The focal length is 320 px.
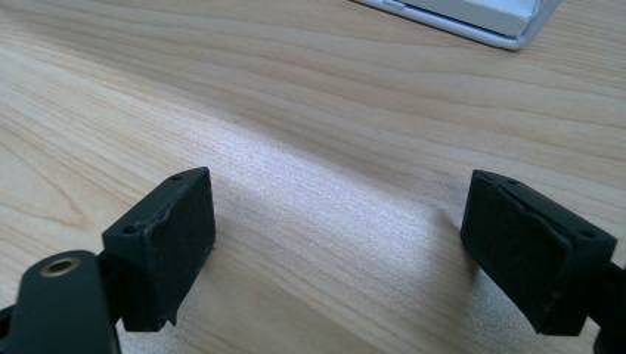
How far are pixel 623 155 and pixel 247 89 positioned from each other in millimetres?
144

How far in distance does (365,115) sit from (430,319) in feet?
0.243

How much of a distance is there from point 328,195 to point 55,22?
0.152 m

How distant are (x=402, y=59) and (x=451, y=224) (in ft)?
0.246

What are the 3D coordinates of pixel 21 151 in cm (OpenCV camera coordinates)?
(-10.6, -0.9, 11.7)

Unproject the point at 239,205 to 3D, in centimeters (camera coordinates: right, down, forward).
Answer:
(-2.4, 1.0, 10.8)

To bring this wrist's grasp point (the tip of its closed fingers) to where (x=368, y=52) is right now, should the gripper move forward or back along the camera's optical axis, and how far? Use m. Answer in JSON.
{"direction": "forward", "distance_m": 0.028}

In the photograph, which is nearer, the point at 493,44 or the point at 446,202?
the point at 446,202

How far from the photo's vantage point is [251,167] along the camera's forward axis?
114 millimetres

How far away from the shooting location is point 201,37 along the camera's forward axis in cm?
14.4

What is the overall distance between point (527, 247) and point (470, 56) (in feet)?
0.333

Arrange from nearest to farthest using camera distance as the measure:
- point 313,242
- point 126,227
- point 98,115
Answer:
point 126,227 → point 313,242 → point 98,115

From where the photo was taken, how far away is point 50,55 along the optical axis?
0.455ft

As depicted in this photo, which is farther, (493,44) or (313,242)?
(493,44)

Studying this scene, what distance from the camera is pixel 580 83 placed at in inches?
5.25

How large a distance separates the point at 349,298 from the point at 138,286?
0.057 m

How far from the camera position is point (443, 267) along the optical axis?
9.8 centimetres

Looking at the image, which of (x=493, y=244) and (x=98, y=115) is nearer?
(x=493, y=244)

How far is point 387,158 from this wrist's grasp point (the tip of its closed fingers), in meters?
0.023

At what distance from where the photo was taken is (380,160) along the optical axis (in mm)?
116

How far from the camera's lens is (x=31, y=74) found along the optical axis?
0.133 m

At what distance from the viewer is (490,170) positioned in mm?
114

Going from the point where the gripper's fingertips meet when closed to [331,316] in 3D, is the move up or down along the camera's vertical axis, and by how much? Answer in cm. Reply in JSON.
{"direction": "down", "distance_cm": 3.4}

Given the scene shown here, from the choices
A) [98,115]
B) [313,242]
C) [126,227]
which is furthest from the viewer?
[98,115]

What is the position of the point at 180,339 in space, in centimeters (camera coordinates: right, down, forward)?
(-3.7, 4.6, 8.9)

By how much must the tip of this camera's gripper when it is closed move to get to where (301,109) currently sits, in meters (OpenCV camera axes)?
(-0.013, -0.033, 0.014)

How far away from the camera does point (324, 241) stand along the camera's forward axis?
10.2 cm
